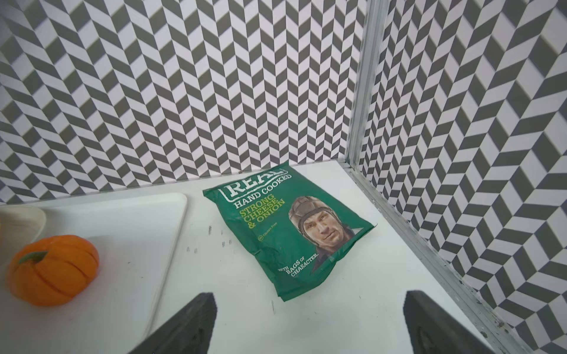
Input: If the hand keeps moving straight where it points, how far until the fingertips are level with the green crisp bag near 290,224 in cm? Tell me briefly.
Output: Around 19.0 centimetres to go.
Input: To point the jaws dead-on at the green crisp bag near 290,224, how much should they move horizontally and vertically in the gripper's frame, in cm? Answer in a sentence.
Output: You'd move 1.4 centimetres left and 10.3 centimetres down.
